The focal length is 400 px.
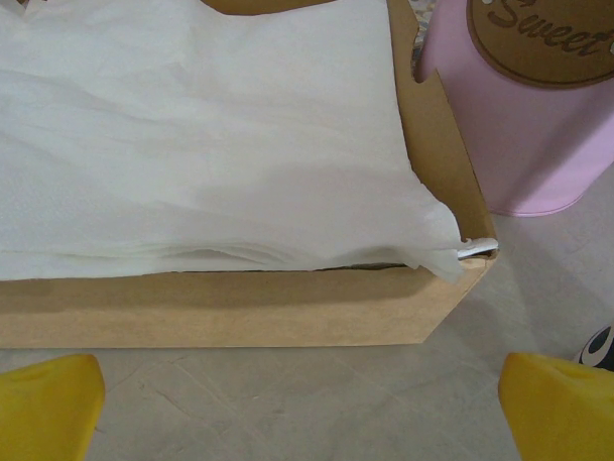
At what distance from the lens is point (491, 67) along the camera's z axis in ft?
0.473

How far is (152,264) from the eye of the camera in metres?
0.090

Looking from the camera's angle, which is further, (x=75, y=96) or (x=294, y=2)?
(x=294, y=2)

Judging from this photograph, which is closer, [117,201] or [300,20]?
[117,201]

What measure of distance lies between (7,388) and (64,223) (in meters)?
0.043

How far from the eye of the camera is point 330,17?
219 millimetres

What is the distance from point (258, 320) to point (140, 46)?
153 mm

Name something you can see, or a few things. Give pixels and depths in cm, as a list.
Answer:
- pink tin [534,105]: 14.4 cm
- cardboard tray [232,307]: 11.2 cm

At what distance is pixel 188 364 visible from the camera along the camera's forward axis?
0.137 meters

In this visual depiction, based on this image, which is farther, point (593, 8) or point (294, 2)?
point (294, 2)

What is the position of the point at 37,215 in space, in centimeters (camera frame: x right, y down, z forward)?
(-7.1, -0.4, 10.1)

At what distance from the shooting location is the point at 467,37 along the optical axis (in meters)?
0.147

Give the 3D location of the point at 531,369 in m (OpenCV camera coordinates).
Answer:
(0.047, 0.029, 0.083)

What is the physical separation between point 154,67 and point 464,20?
0.134 meters

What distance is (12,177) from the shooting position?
113 mm

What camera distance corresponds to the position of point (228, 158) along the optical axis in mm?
138

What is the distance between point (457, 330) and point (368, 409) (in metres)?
0.047

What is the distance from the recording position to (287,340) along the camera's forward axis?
137 millimetres
